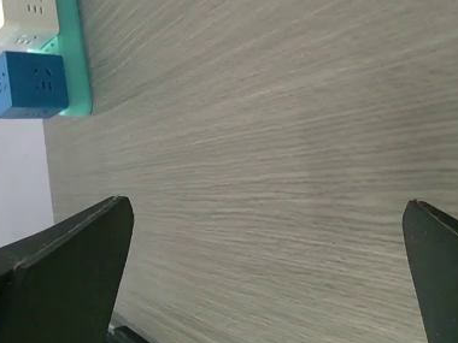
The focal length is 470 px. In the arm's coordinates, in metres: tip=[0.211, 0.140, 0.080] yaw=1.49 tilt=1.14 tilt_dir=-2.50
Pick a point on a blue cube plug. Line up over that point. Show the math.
Blue cube plug: pixel (27, 82)
Spot straight below the gripper: (403, 187)
Offset right in the image ≈ -0.421 m
Offset up in the image ≈ 0.048 m
Image right, in the arm's axes = (cos(yaw), sin(yaw)) = (cos(1.49), sin(1.49)) = (0.081, 0.997)
Image up, in the arm's axes = (-sin(yaw), cos(yaw)) = (-0.997, 0.081)
Move = offset right × image right + offset up × image up = -0.421 × (0.081, 0.997) + 0.048 × (-0.997, 0.081) = (-0.082, -0.416) m
Target = tip + move = (0.211, 0.140) + (-0.082, -0.416) = (0.129, -0.276) m
Distance to move = √((-0.082)² + (-0.416)²) = 0.424 m
Lined up before moving (within 0.02 m)? 0.424 ≥ 0.02, so no
